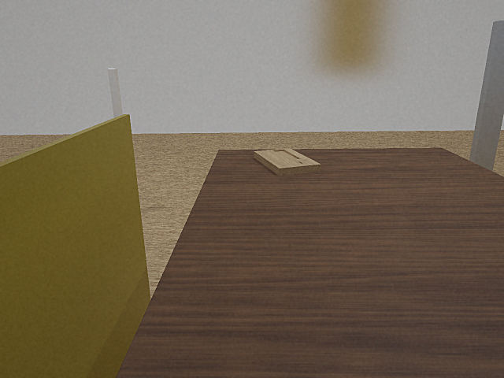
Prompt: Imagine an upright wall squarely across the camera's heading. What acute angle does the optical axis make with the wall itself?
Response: 71 deg

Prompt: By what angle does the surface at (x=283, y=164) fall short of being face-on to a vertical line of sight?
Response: 2 deg

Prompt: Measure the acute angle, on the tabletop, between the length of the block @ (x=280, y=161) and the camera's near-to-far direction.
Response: 18 deg

